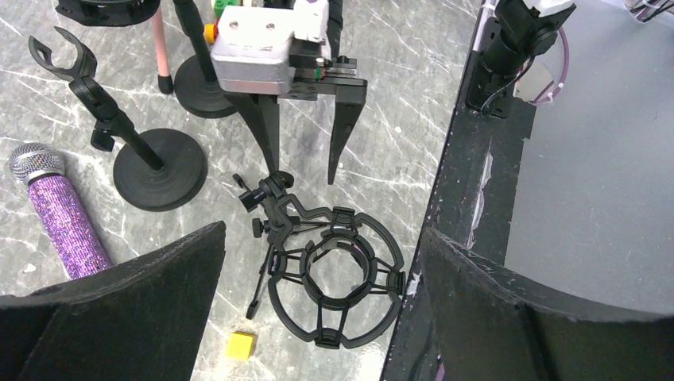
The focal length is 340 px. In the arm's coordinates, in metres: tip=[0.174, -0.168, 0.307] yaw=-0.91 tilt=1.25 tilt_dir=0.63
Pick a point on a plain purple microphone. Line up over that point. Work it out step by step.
Plain purple microphone: pixel (36, 162)
Spot straight below the gripper: (310, 291)
Error right in the image ≈ -0.328 m
Error up in the image ≈ 0.134 m
Image right, in the arm's axes = (cos(yaw), sin(yaw)) = (cos(-0.91), sin(-0.91)) = (0.614, -0.790)
Image up, in the arm's axes = (-sin(yaw), cos(yaw)) = (0.790, 0.614)
Move = error right × image right + error up × image up = -0.328 × (0.614, -0.790) + 0.134 × (0.790, 0.614) = (-0.096, 0.341) m
Goal = tip + move = (0.174, -0.168) + (-0.096, 0.341) = (0.078, 0.173) m
Length of the move = √((-0.096)² + 0.341²) = 0.354 m
Lined up before moving (within 0.02 m)? 0.354 ≥ 0.02, so no
